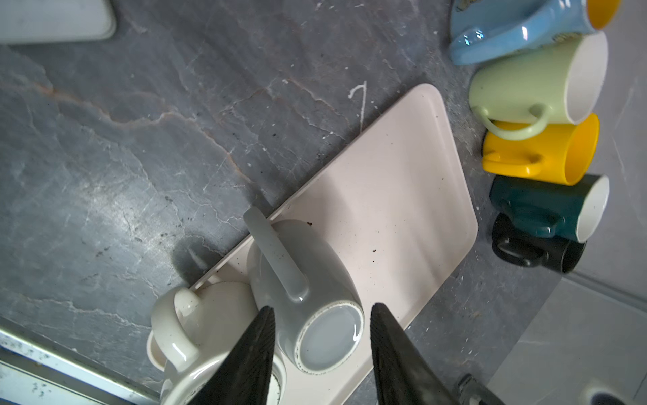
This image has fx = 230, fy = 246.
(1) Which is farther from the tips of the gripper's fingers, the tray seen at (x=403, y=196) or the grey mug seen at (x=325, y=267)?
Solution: the tray
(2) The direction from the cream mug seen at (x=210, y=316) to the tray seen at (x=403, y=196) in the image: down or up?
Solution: up
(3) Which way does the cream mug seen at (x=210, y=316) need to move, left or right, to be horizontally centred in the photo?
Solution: right
